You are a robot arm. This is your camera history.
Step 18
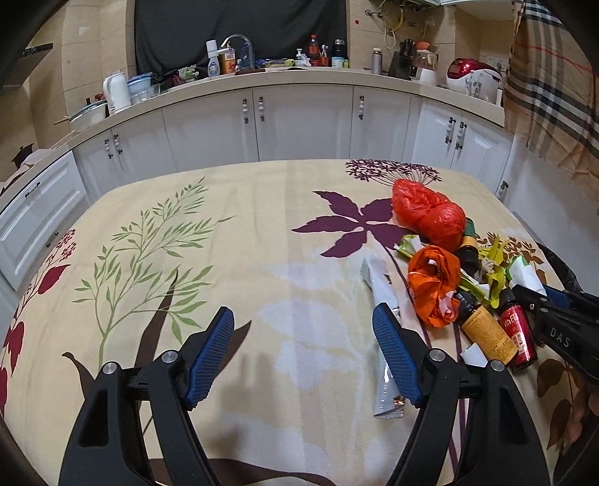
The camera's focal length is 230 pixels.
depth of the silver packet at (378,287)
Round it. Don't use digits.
sixteen centimetres
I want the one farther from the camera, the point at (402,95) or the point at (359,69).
the point at (359,69)
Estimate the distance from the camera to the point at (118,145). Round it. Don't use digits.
eighty-two centimetres
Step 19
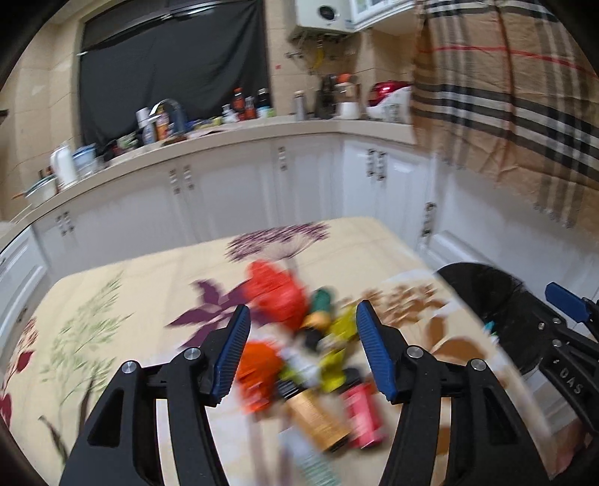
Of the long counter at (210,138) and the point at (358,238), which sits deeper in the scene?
the long counter at (210,138)
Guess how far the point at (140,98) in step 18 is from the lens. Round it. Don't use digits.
ninety centimetres
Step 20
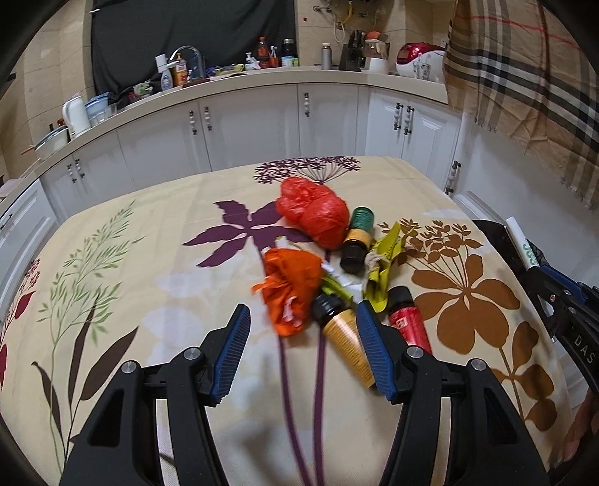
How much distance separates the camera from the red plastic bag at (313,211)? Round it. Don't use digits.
twenty centimetres
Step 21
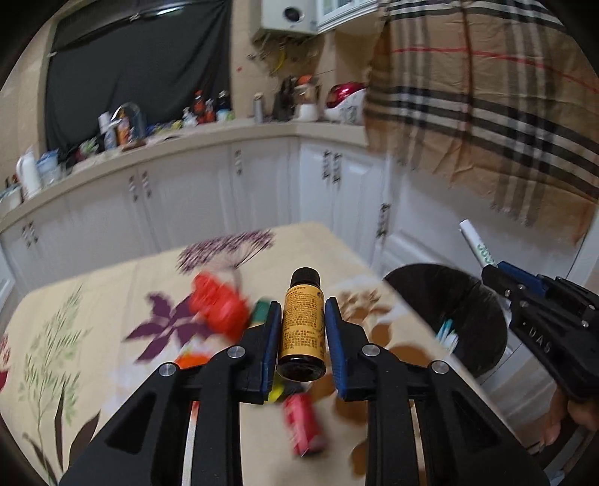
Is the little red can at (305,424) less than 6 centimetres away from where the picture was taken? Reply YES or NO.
NO
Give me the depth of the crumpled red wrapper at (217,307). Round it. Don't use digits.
twenty-one centimetres
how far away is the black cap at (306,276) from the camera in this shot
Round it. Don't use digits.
fourteen centimetres
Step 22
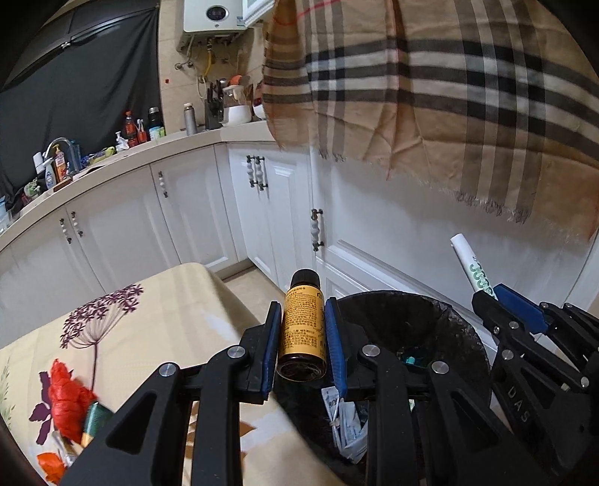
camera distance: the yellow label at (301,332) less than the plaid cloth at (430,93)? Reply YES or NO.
YES
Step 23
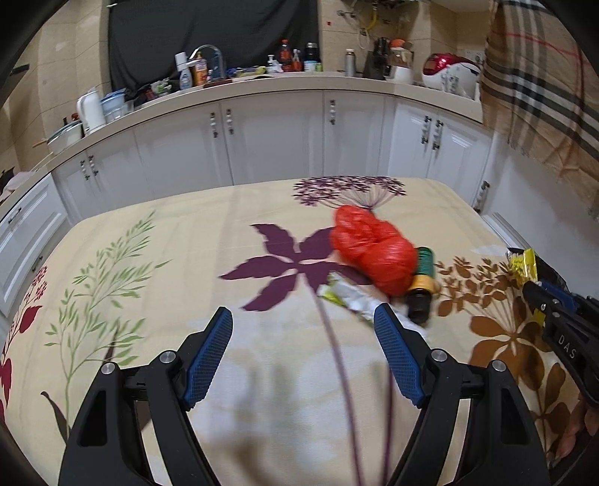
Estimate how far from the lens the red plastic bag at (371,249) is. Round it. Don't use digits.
eighteen centimetres
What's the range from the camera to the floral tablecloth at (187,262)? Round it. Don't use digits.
twenty-two centimetres
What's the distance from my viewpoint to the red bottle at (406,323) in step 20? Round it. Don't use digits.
thirteen centimetres
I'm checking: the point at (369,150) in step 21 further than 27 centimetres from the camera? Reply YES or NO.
YES
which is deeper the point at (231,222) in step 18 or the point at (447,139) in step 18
the point at (447,139) in step 18
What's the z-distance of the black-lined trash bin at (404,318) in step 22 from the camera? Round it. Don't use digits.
thirty-four centimetres
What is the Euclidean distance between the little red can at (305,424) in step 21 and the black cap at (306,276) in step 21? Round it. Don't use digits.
eleven centimetres
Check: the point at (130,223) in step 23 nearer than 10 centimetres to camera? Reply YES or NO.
NO
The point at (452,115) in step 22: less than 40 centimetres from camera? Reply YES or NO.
YES
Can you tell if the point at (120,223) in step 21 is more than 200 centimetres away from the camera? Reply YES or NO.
NO
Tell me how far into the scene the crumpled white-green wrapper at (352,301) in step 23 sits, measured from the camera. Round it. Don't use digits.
seventeen centimetres
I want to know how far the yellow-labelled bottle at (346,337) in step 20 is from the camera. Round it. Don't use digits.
thirteen centimetres
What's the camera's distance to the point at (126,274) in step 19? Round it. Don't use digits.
thirty-three centimetres
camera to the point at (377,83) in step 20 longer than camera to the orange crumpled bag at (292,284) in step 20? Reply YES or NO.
YES
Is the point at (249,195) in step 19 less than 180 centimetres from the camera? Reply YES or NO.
YES
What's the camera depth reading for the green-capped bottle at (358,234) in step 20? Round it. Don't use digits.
twenty centimetres
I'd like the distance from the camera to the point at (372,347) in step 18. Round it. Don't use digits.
fourteen centimetres
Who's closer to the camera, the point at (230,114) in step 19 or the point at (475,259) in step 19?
the point at (475,259) in step 19
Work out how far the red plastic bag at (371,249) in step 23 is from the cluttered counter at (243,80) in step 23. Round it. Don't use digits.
ninety-three centimetres
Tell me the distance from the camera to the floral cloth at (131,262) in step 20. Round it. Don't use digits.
twenty-one centimetres
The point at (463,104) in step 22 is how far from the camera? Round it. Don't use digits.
eighteen centimetres
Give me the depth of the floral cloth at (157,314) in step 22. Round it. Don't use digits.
twenty-two centimetres
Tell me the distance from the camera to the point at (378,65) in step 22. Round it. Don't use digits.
twenty-three centimetres
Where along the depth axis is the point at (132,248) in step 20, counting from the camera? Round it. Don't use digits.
twenty-three centimetres
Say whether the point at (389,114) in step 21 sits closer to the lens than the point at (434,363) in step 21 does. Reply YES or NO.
NO
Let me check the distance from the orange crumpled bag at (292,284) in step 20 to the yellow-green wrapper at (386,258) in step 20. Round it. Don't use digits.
eight centimetres
